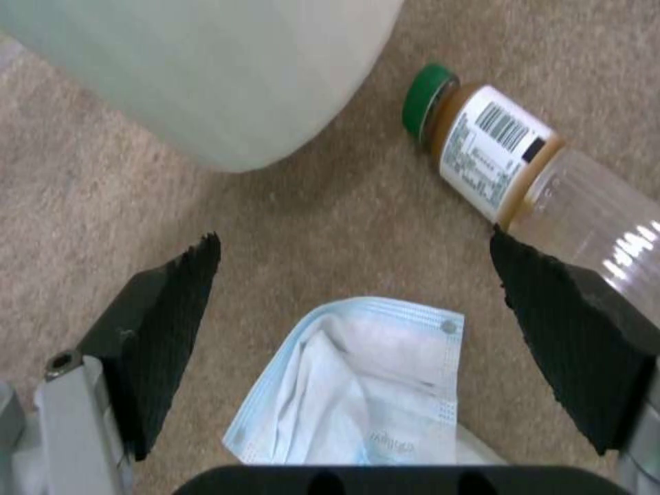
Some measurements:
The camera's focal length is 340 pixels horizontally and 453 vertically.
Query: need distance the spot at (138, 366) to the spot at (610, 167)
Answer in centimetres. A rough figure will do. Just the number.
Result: 28
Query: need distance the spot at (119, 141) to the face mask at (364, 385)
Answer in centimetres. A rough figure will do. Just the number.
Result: 33
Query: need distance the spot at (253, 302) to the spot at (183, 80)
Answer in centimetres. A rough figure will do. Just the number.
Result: 14
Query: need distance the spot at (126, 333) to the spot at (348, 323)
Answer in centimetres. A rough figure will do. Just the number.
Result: 15
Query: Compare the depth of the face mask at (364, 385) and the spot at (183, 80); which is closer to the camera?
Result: spot at (183, 80)
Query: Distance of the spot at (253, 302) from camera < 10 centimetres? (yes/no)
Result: No
